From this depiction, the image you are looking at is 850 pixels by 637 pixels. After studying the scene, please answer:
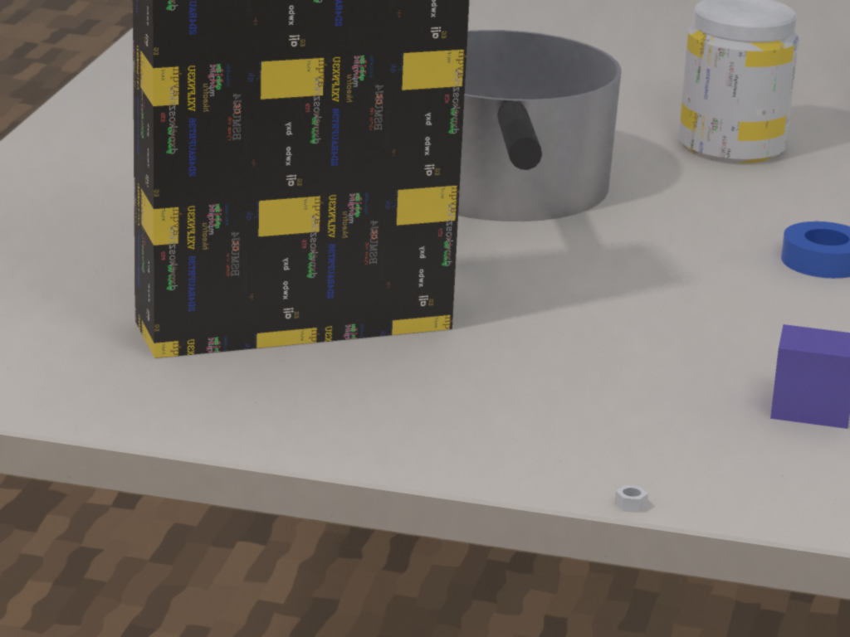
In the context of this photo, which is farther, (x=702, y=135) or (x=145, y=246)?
(x=702, y=135)

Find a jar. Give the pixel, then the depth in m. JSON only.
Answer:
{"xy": [739, 80], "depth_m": 1.878}

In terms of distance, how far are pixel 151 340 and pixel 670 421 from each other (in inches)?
13.14

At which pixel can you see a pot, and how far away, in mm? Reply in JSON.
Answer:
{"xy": [554, 121], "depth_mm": 1750}

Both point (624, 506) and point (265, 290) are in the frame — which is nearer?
point (624, 506)

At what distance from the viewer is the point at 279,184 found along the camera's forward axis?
1.513m

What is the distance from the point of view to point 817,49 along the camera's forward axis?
2.197 m

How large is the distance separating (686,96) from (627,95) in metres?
0.141

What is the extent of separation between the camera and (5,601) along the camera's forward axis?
109.21 inches

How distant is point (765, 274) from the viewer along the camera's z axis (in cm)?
170.6

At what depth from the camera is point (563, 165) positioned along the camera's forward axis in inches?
69.65

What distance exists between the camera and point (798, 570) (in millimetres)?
1352

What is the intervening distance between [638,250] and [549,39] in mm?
230

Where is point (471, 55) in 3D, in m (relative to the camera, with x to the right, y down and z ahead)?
(0.036, -0.207, 1.891)

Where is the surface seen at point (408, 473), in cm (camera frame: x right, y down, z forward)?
(-0.9, 9.0, 140.8)

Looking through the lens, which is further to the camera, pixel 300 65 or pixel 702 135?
pixel 702 135

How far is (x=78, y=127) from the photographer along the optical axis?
1.923 metres

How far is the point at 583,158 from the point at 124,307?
37.8 cm

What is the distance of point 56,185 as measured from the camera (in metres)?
1.805
